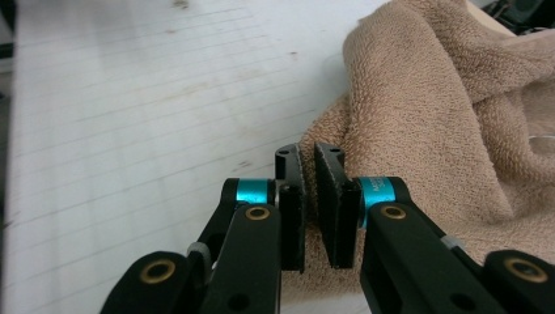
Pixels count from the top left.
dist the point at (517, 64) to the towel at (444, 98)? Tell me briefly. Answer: approx 72 mm
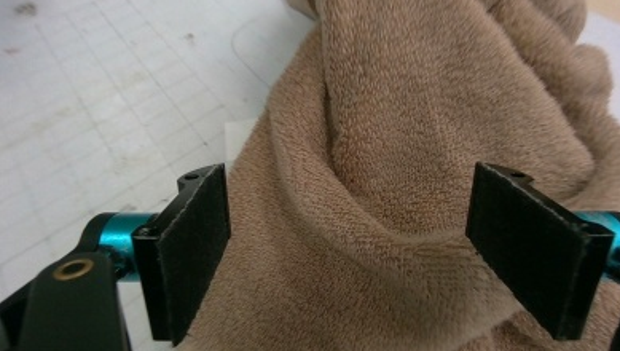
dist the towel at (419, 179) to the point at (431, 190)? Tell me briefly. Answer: approx 7 mm
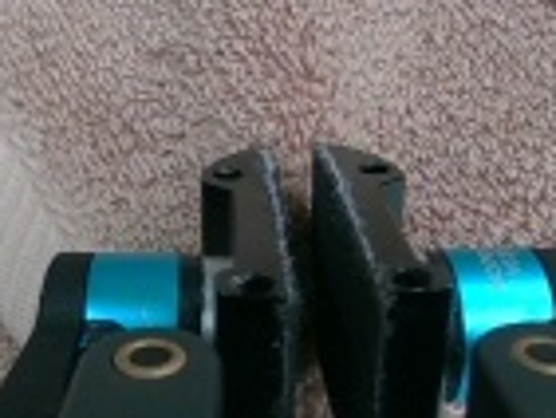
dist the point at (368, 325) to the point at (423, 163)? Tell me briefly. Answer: approx 51 mm
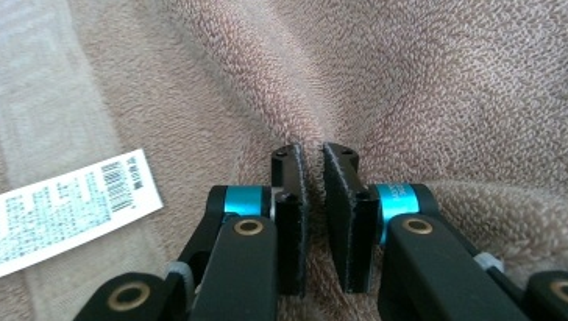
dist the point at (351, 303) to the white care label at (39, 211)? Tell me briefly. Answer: approx 122 mm
